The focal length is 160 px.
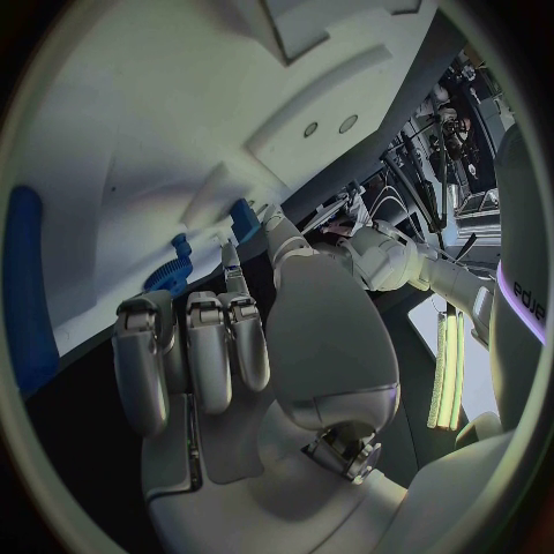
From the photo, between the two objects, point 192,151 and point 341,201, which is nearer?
point 192,151

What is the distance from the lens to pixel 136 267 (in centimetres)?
10.2

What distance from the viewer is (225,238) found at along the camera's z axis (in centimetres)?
18.9

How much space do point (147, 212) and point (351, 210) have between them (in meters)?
1.726

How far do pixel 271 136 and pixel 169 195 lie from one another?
68 millimetres

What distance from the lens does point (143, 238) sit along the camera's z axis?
0.084m

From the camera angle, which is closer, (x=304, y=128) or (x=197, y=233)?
(x=304, y=128)

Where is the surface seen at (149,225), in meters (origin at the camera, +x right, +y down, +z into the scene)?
(-0.080, -0.026, 0.080)

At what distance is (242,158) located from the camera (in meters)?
0.093

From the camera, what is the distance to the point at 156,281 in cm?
13.5

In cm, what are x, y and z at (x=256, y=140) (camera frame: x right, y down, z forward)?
(-1.0, -6.8, 8.2)

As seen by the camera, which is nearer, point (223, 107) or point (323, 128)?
point (223, 107)

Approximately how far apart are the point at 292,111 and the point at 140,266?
14.9 centimetres

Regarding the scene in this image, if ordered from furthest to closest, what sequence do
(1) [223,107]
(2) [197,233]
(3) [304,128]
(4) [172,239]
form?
(2) [197,233], (4) [172,239], (3) [304,128], (1) [223,107]

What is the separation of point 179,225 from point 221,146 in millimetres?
63

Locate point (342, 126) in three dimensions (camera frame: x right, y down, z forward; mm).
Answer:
(63, -108, 107)

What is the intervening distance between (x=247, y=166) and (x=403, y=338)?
2.435 metres

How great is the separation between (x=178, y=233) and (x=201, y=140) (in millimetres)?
76

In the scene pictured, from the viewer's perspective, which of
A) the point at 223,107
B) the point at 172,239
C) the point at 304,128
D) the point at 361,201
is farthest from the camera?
the point at 361,201

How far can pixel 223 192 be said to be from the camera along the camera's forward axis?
0.101m

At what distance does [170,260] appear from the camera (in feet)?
0.470

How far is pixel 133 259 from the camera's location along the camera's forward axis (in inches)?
3.57

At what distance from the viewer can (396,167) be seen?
417 millimetres
